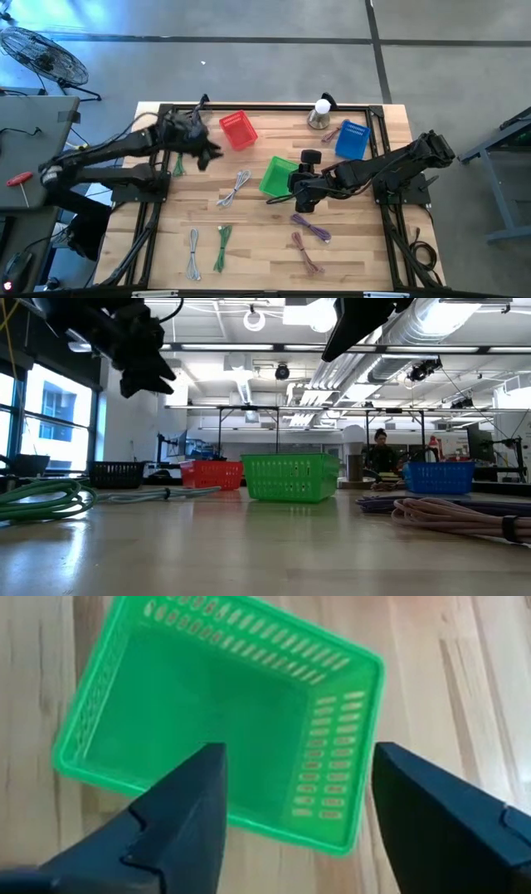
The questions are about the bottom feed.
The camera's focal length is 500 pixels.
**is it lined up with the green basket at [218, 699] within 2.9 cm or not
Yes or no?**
No.

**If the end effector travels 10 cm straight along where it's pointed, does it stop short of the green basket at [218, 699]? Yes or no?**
Yes.

